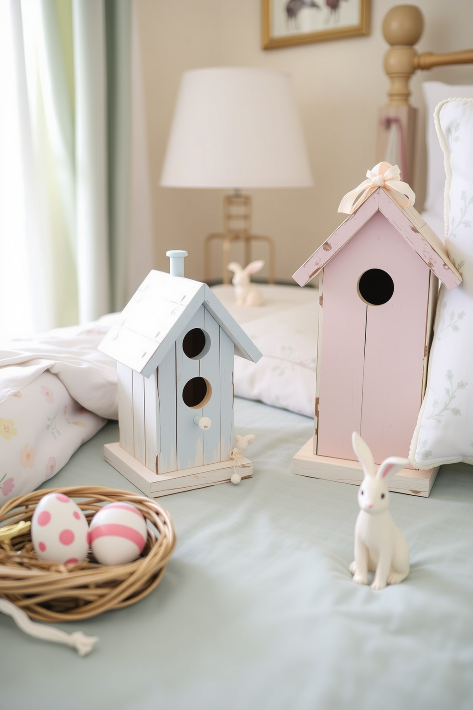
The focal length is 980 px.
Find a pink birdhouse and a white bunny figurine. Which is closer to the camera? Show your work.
Pink birdhouse: pixel (374, 337), depth ~ 102.4 cm
White bunny figurine: pixel (378, 524), depth ~ 83.5 cm
Comparison: 83.5 < 102.4
Answer: white bunny figurine
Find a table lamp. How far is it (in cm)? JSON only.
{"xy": [235, 145], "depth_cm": 168.0}
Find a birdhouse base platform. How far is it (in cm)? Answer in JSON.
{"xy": [174, 477], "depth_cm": 100.0}
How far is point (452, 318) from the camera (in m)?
0.993
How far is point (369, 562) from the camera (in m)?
0.860
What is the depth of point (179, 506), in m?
0.972
